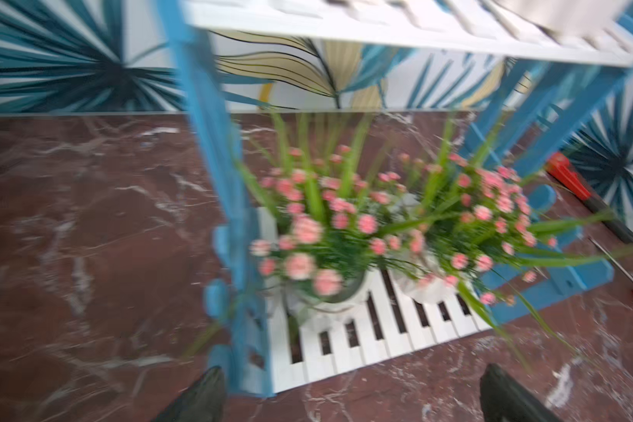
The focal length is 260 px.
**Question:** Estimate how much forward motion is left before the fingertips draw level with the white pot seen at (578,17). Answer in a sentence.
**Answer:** The approach-axis offset between the TCP and the white pot seen at (578,17) is 11.1 centimeters.

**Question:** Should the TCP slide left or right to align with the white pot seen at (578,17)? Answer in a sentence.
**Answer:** Relative to the end effector, the white pot seen at (578,17) falls on the right.

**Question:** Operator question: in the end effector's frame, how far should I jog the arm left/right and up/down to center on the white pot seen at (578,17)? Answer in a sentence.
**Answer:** The sideways and vertical offset from the gripper's axis to the white pot seen at (578,17) is 12.2 centimeters to the right and 12.1 centimeters up.

